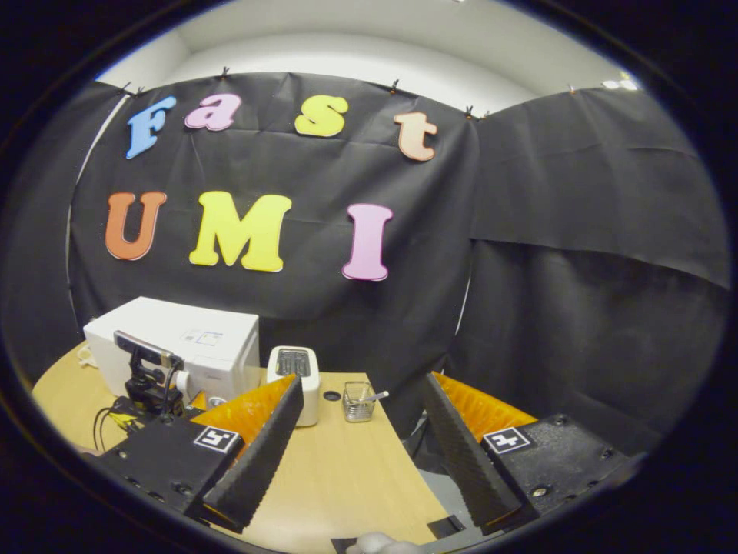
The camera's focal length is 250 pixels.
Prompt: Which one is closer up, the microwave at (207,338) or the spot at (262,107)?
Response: The microwave at (207,338).

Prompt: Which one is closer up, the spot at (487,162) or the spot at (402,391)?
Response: The spot at (487,162).

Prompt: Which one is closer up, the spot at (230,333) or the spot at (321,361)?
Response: The spot at (230,333).

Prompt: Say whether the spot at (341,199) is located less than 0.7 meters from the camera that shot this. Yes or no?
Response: No.

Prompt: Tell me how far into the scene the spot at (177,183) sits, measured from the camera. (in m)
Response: Roughly 0.663 meters.

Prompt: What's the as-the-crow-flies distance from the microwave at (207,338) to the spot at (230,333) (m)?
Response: Roughly 0.061 meters.

